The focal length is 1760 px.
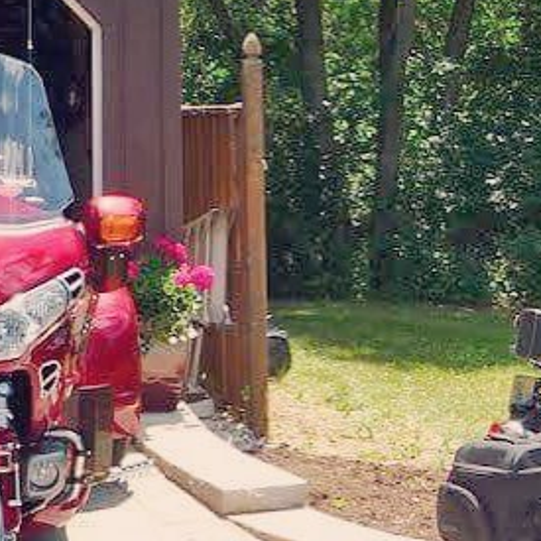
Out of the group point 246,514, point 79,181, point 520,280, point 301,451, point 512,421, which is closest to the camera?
point 512,421

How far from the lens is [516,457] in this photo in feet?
17.4

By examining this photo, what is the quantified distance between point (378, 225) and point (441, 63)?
107 inches

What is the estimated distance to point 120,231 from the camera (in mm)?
6087

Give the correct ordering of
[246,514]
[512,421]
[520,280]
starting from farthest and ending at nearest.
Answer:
[520,280], [246,514], [512,421]

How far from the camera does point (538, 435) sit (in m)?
5.50

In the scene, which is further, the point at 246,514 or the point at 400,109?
the point at 400,109

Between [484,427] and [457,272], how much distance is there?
684cm

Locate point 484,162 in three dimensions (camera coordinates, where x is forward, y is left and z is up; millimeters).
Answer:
(17171, -2095, 1056)

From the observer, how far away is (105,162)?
9650mm

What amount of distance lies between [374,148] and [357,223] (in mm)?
960

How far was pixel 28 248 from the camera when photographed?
5.64 meters

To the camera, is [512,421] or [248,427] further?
[248,427]

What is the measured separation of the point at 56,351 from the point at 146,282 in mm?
3148

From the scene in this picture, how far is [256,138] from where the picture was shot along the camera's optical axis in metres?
8.65

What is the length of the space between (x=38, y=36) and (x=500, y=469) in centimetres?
749

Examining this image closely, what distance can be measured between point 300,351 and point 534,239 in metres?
4.25

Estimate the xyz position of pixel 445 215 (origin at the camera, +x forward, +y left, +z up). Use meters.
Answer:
(16.96, -1.69, 0.53)

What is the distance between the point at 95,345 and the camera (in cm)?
669

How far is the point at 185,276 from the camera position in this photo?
29.7 feet

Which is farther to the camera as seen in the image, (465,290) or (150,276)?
(465,290)

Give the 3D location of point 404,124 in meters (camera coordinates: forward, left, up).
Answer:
(17.90, -1.36, 1.48)

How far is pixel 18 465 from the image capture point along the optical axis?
18.5ft
